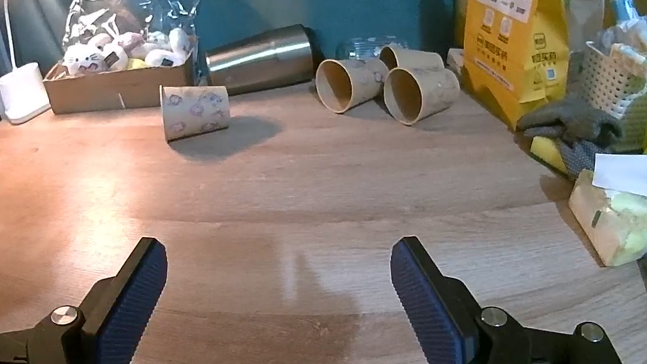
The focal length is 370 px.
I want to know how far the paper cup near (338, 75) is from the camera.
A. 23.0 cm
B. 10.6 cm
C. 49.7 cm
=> C
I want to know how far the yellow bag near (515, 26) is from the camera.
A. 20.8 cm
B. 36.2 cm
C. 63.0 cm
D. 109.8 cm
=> B
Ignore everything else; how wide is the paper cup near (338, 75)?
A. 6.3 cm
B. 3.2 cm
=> A
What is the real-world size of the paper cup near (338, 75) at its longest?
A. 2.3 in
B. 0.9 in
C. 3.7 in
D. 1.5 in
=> C
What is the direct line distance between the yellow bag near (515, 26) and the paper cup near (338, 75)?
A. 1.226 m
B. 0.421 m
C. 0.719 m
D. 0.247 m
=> D
